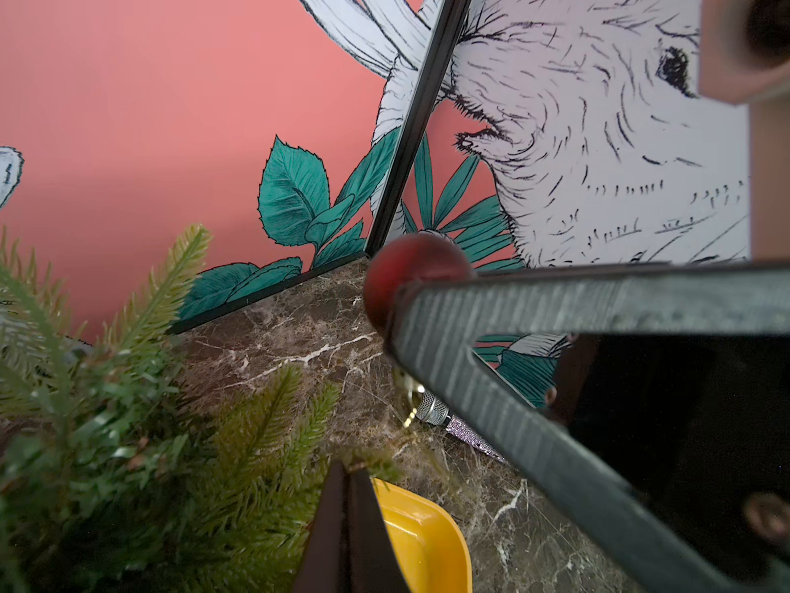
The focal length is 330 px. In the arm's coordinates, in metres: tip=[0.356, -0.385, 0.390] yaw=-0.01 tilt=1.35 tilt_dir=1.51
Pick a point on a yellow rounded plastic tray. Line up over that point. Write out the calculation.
Yellow rounded plastic tray: pixel (429, 544)
Going straight down, the gripper lands at: (347, 475)
Error right in the picture ≈ 0.180 m
Error up in the picture ≈ 0.078 m (as if seen from straight overhead; perspective puts the point's pixel below the landing spot)
Picture right, in the arm's axes = (cos(yaw), sin(yaw)) = (cos(-0.01), sin(-0.01)) = (1.000, -0.010)
Picture up, in the arm's axes = (-sin(yaw), cos(yaw)) = (0.010, 1.000)
Move = error right · picture right + error up · picture up = 0.180 · (1.000, -0.010) + 0.078 · (0.010, 1.000) = (0.181, 0.076) m
Goal = tip + move = (0.356, -0.385) + (0.181, 0.076) = (0.537, -0.309) m
Length of the move = √(0.181² + 0.076²) = 0.196 m
Lined up already (within 0.02 m)? 0.196 ≥ 0.02, so no
